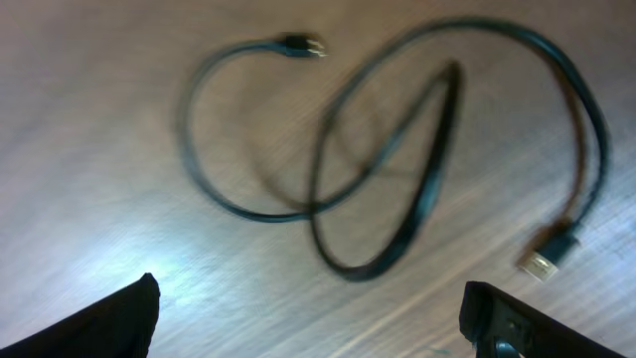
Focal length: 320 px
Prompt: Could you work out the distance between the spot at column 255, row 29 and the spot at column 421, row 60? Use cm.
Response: approx 11.2 cm

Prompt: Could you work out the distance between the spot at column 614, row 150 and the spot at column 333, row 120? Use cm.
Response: approx 16.8 cm

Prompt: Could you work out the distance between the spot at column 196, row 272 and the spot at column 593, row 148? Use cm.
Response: approx 26.9 cm

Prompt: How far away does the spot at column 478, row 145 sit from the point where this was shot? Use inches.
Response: Depth: 7.9 in.

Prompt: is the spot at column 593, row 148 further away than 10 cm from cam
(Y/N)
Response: Y

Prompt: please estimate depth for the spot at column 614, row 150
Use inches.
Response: About 7.4 in.

